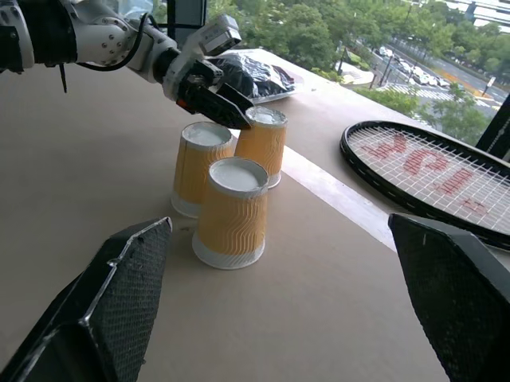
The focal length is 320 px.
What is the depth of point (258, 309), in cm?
25.6
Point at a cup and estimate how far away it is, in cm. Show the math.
Position in the image: (229, 238)
Opposite edges: (222, 268), (248, 160)
Size in pixels = √((248 − 222)² + (268 − 160)²) = 111 px
True size ≈ 9.9 cm
Depth = focal length × true size / size in pixels = 320 × 9.9 / 111 = 28.5 cm
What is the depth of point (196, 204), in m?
0.318
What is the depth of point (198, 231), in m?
0.286
